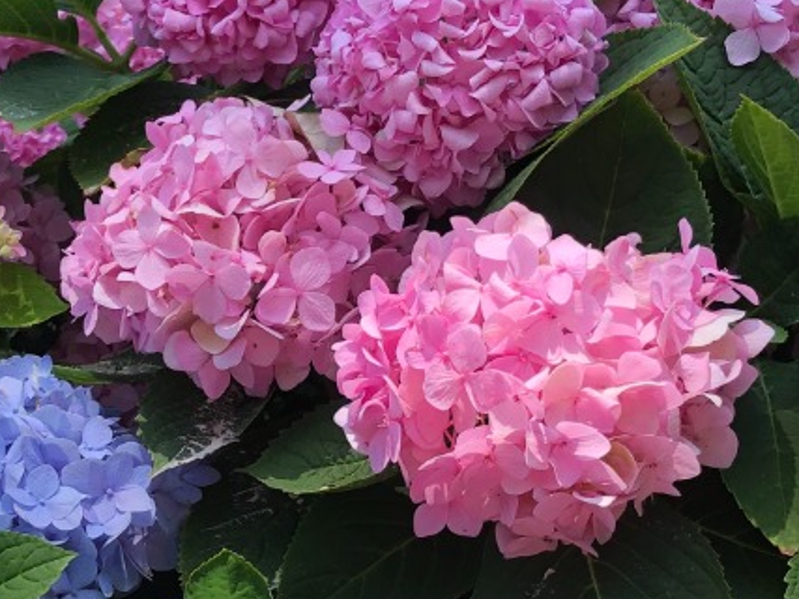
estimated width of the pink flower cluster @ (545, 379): 16.3 cm.
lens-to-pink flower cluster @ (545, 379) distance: 91.1 cm.
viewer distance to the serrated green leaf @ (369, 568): 99.7 cm.
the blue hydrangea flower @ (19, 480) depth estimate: 102.8 cm.
